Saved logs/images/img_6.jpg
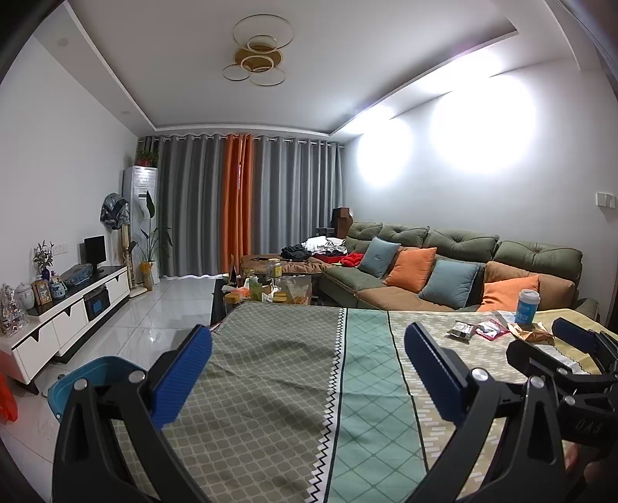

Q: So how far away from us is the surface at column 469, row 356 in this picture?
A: Somewhere near 30 cm.
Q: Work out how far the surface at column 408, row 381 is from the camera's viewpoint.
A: 26 cm.
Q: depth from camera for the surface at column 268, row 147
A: Around 359 cm.
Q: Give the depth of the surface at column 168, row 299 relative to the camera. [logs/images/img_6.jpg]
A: I'd say 243 cm.
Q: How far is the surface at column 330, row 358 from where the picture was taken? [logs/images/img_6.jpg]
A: The surface at column 330, row 358 sits about 31 cm away.
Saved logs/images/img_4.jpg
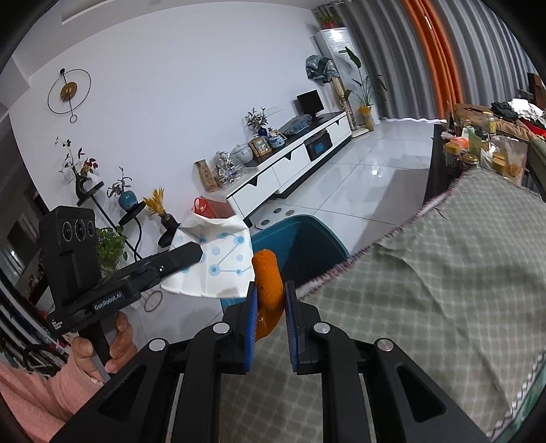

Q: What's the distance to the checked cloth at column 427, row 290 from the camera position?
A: 13 cm or so.
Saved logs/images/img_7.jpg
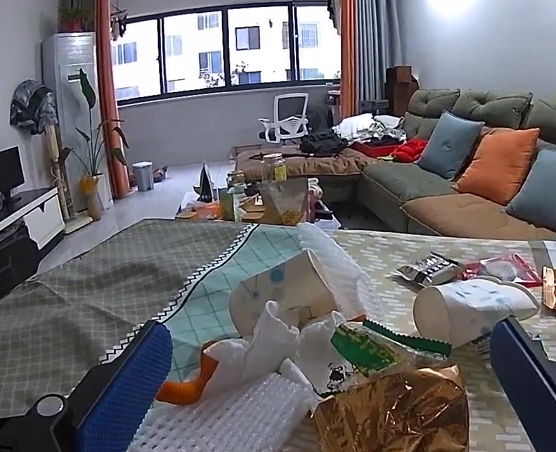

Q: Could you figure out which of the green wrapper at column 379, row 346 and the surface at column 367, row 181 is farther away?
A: the surface at column 367, row 181
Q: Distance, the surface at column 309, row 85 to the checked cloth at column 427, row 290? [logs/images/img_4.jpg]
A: Best guess: 296 cm.
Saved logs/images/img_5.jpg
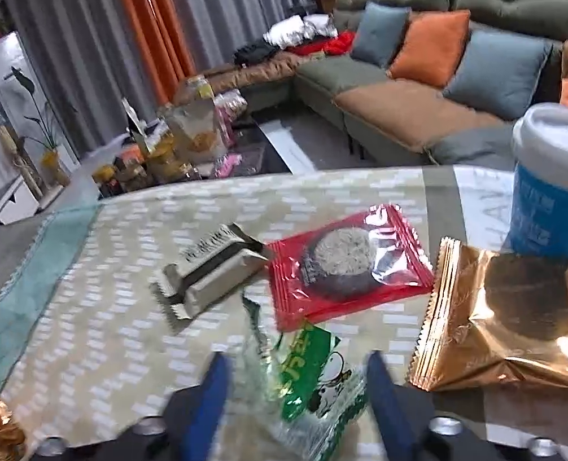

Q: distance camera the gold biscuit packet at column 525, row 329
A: Roughly 11 cm.
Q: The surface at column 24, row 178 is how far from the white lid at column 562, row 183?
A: approx 344 cm
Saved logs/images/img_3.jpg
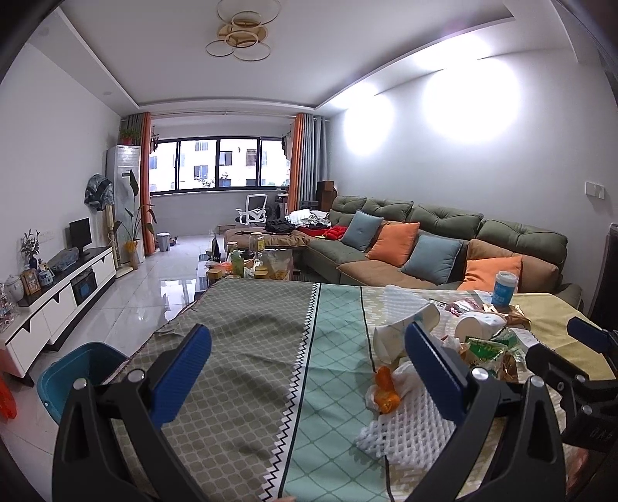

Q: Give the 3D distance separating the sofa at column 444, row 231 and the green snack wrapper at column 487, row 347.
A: 167 cm or so.
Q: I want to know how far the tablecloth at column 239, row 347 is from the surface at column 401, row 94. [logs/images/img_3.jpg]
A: My estimate is 299 cm.
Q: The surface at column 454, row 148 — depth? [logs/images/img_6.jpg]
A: Around 180 cm.
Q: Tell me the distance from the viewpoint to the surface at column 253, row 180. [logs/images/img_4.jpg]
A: Looks like 162 cm.
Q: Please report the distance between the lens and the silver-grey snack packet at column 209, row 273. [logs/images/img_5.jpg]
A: I'd estimate 17 cm.
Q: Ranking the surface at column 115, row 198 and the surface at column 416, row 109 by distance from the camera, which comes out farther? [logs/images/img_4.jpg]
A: Looks like the surface at column 416, row 109.
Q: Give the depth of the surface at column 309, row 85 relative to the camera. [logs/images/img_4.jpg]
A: About 223 cm.
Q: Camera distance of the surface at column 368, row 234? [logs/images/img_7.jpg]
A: That's 48 cm.
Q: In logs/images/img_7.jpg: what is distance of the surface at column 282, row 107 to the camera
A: It's 380 cm away.
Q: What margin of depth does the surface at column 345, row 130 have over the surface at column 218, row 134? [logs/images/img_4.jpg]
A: About 63 cm.
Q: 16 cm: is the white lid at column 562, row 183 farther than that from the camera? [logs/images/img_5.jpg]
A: nope
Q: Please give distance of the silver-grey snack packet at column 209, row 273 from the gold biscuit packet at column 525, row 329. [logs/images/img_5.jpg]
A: About 15 cm apart.
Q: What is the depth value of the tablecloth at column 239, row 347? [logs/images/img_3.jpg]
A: Looks like 29 cm.
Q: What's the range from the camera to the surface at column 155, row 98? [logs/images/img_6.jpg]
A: It's 187 cm away.
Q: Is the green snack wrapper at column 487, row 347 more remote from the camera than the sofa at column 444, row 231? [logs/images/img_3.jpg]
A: nope
